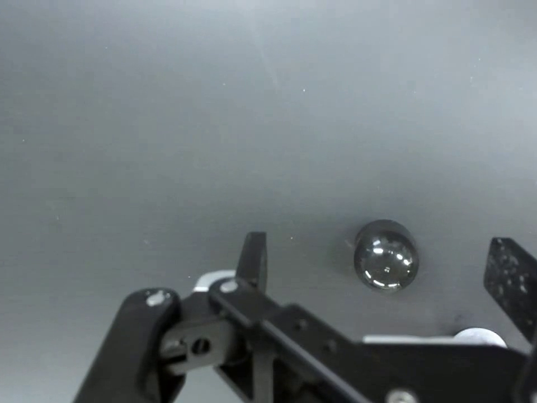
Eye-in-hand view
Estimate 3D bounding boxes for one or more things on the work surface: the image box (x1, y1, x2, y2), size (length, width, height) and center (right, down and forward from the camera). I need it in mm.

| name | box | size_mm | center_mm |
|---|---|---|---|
| black glossy ball | [354, 220, 420, 292] | [50, 47, 47] | [97, 42, 336] |

